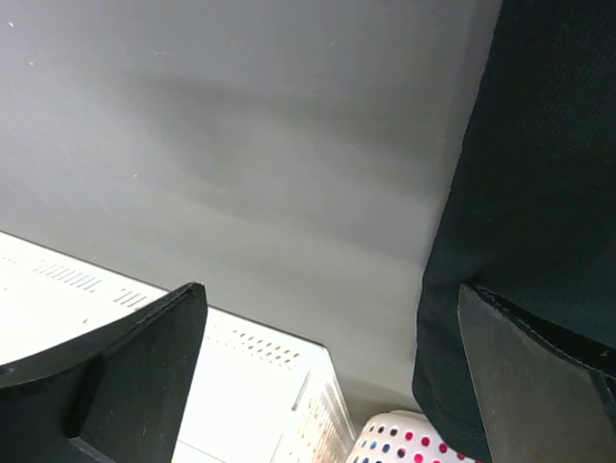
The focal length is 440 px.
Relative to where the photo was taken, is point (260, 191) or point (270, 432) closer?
point (260, 191)

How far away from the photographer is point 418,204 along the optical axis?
0.127 meters

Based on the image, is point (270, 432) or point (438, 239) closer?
point (438, 239)

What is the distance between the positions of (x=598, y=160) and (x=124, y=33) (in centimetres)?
12.3

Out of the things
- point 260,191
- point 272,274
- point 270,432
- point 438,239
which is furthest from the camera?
point 270,432

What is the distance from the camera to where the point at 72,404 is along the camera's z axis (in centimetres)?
7.6

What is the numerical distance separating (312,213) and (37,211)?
0.216 m

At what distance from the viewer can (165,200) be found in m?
0.193

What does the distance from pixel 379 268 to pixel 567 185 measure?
0.079 meters

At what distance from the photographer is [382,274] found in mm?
168

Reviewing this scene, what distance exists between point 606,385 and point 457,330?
4.01 inches

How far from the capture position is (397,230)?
0.141 metres

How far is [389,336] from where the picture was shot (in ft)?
0.701

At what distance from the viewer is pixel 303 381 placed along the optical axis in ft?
0.830

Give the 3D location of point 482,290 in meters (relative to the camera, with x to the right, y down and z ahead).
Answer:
(0.054, 0.018, 0.132)

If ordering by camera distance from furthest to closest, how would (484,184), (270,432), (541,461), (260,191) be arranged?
1. (270,432)
2. (260,191)
3. (484,184)
4. (541,461)

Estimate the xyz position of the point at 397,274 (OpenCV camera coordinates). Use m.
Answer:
(0.034, 0.016, 0.163)

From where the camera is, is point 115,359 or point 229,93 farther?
point 229,93

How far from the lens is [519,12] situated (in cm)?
7.2

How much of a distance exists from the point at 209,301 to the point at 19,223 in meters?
0.160

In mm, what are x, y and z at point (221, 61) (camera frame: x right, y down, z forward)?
(-22, -44, 114)

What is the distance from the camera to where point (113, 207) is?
0.224m

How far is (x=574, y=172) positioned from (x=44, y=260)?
14.35 inches
